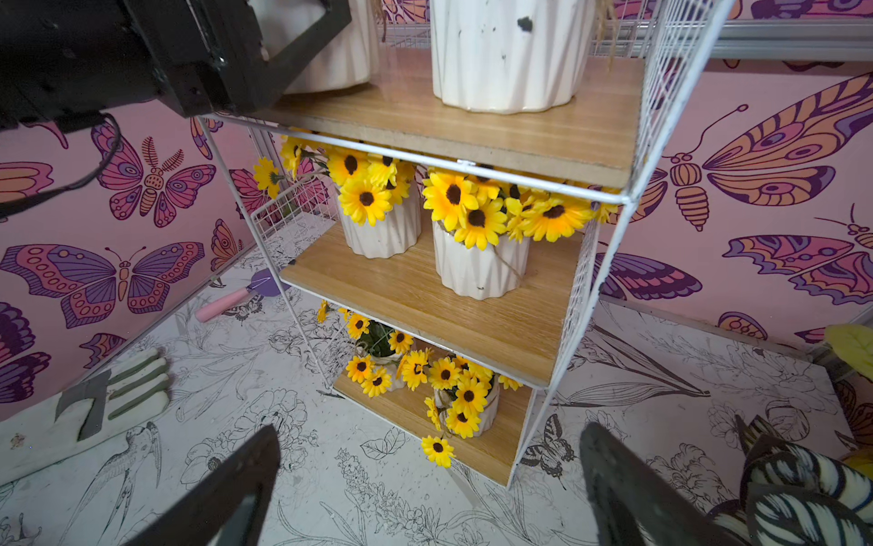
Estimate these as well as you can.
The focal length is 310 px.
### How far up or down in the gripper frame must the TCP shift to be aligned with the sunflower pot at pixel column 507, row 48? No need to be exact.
I'd say 110 mm up.

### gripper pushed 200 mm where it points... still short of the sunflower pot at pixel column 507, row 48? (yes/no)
no

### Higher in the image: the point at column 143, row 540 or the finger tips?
The finger tips are higher in the image.

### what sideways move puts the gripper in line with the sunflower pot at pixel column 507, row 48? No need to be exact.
37 mm to the right, more or less.

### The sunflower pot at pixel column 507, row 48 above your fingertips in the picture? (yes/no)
Yes.

